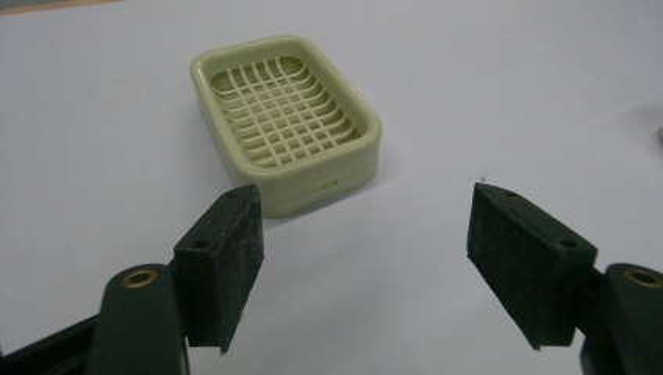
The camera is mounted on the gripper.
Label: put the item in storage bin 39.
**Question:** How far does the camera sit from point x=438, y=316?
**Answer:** 15.4 centimetres.

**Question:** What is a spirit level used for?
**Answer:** Checking whether a surface is level

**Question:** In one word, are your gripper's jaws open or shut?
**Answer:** Open

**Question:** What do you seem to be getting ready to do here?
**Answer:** Pick up the soap dish

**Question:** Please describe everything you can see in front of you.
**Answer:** A pale green, rounded rectangular dish with a grid inside, like a soap dish, sits on a plain white surface. Two dark gripper jaws come in from the lower left and lower right. A small part of a greyish object shows at the right edge.

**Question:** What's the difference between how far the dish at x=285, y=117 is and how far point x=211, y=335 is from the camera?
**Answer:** 13.8 centimetres.

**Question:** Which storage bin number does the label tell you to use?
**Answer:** The label says to use storage bin 39.

